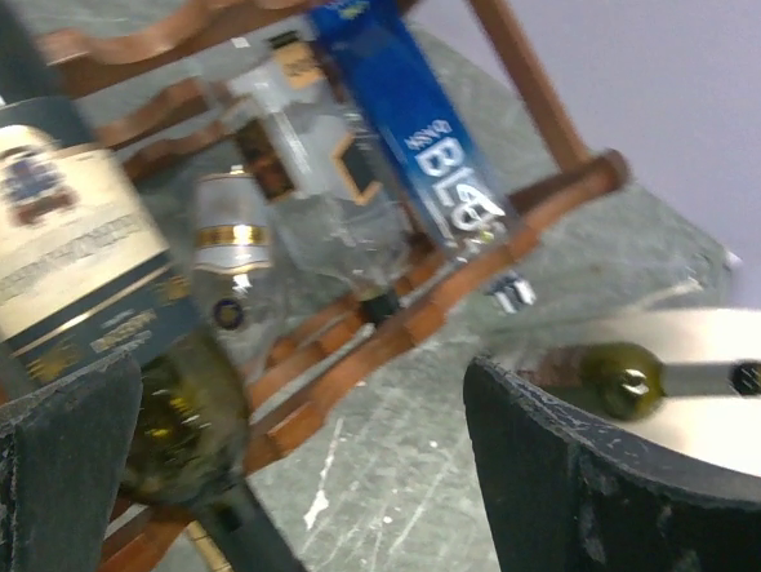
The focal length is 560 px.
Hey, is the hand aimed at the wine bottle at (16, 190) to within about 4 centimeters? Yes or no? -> no
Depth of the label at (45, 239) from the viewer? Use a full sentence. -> The label at (45, 239) is at a depth of 19.1 centimeters.
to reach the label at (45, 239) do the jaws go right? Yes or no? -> no
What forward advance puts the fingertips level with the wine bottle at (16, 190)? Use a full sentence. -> The remaining forward travel before the fingers are even with the wine bottle at (16, 190) is 6.5 centimeters.
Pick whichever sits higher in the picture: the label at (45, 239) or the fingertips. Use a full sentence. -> In the picture, the label at (45, 239) appears higher than the fingertips.
